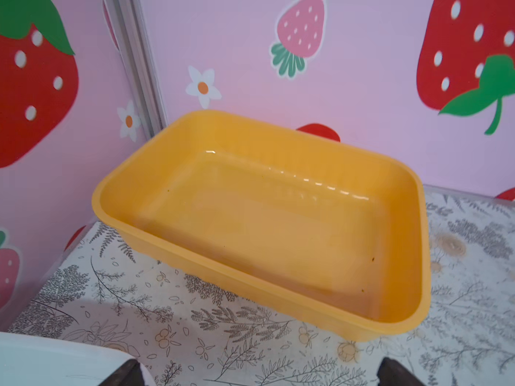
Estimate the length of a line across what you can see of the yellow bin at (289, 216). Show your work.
Actual size: about 35.3 cm
Edge pixels: (133, 154), (429, 273)
Apparent size = sqrt((429 - 133)^2 + (273 - 154)^2) = 319 px
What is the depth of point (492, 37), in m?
0.317
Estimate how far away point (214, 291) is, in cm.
27.6
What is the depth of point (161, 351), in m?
0.235
